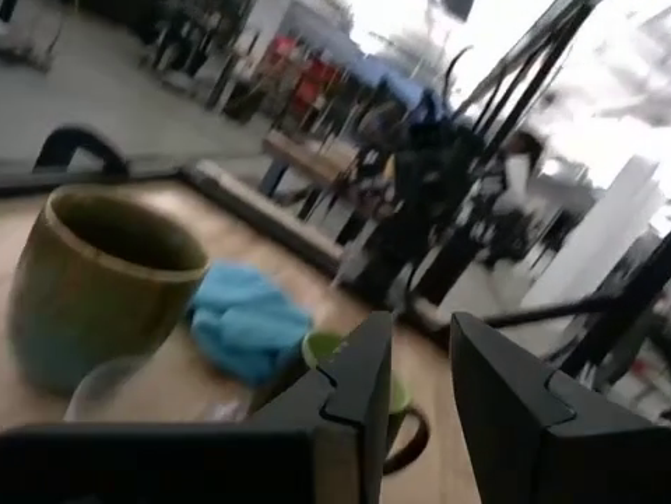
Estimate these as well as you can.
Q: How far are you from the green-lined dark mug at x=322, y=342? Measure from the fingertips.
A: 236 mm
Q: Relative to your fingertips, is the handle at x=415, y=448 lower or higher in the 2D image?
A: Lower
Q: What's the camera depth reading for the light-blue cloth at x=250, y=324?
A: 412 mm
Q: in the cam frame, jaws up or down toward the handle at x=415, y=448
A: Down
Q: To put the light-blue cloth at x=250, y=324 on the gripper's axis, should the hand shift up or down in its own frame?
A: Down
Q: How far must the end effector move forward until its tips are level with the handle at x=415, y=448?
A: 181 mm
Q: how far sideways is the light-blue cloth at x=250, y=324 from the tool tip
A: 134 mm to the left
